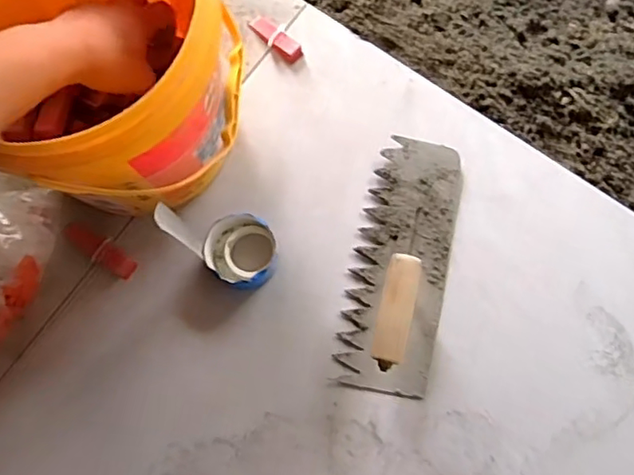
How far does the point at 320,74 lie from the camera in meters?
0.683

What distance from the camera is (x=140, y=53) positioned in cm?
50.7

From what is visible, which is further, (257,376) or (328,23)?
(328,23)

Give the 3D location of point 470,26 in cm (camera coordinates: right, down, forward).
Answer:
(19.8, -27.1, 72.6)

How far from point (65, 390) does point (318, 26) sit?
50.0cm

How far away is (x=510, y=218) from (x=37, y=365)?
1.766ft

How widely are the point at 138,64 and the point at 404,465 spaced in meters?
0.465

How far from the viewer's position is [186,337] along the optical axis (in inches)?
24.51

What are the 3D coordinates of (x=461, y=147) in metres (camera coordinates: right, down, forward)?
(0.168, -0.105, 0.656)

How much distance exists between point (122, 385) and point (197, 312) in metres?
0.109

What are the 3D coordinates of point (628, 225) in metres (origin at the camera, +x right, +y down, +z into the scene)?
(0.361, -0.014, 0.643)

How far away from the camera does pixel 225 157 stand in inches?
26.06

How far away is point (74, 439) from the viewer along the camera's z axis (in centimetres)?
60.7

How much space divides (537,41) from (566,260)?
0.311 meters

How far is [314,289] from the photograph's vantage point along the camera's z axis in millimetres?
628

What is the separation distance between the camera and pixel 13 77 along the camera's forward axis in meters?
0.390

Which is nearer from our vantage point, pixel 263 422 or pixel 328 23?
pixel 263 422

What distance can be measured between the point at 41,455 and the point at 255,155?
0.387m

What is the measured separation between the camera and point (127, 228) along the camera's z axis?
0.638 metres

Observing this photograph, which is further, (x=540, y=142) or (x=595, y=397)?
(x=540, y=142)

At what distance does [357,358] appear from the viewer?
612 millimetres
